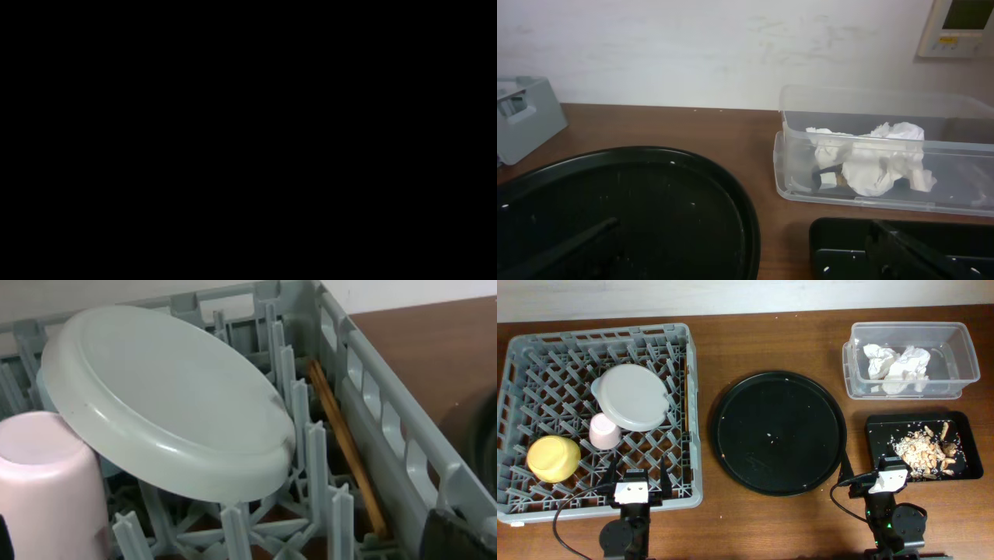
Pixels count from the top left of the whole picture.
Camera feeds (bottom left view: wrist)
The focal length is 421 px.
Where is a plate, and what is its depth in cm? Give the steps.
Location: (167, 402)
Opposite edges: (48, 343), (290, 463)
Apparent size = sqrt((290 - 48)^2 + (463 - 343)^2) = 270 px
Actual size: about 16.7 cm
Depth = focal length * actual size / apparent size = 421 * 16.7 / 270 = 26.0 cm
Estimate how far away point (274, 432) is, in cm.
27.7
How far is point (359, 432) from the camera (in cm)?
32.5
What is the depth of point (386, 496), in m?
0.27
